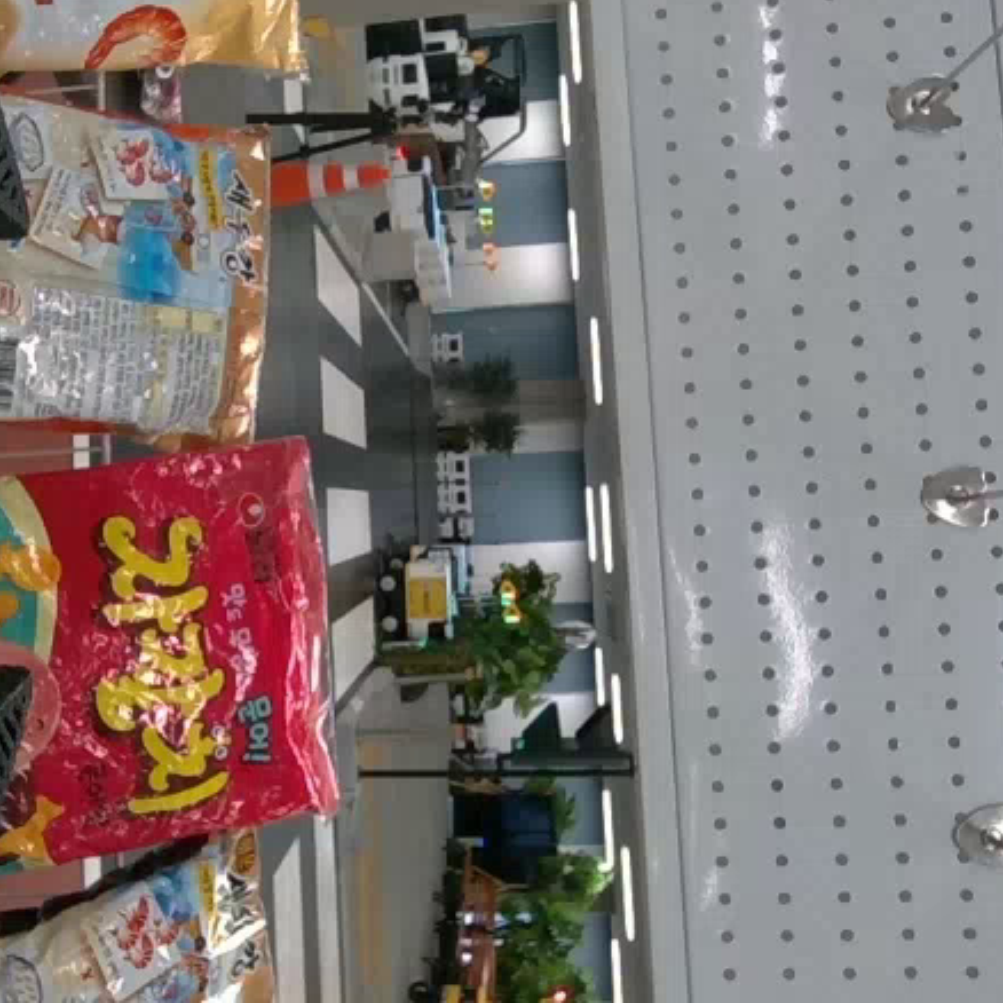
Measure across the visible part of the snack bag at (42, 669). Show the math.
True span ≈ 16.1 cm
Edge pixels: (21, 477), (63, 859)
Span in the image = √((63 − 21)² + (859 − 477)²) = 384 px
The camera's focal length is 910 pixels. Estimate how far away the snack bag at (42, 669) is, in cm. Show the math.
Depth = focal length × true span ÷ span in the image = 910 × 16.1 ÷ 384 = 38.2 cm
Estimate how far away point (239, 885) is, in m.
0.411
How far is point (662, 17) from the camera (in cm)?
40.9
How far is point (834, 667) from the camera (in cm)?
38.1
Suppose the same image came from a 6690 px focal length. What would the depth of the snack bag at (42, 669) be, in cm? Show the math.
Depth = focal length × true span ÷ span in the image = 6690 × 16.1 ÷ 384 = 280.5 cm
